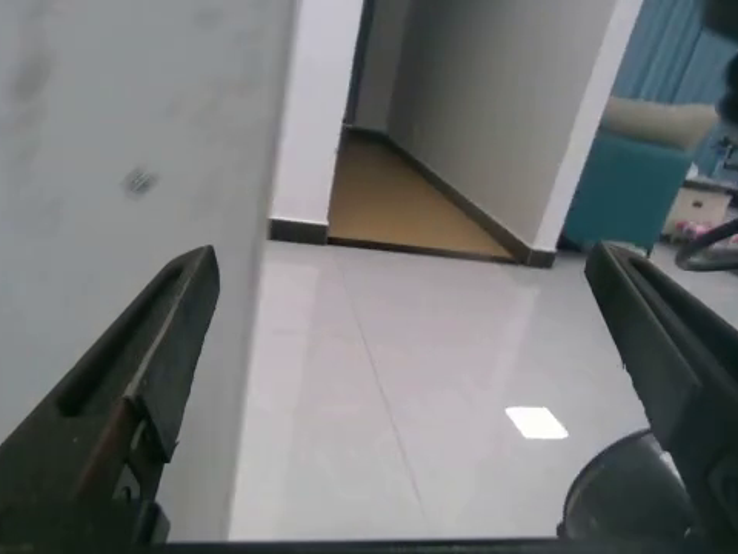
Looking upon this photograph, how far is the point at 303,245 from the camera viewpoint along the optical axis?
1.73m

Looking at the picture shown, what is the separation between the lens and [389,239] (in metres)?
1.86

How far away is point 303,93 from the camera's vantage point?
1613 mm

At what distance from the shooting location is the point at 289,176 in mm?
1697

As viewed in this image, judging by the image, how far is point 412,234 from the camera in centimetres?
194.7

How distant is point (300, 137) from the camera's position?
166.5cm

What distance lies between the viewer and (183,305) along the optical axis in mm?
97

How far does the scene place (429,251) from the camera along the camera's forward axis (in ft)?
6.16

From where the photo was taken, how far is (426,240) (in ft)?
6.31
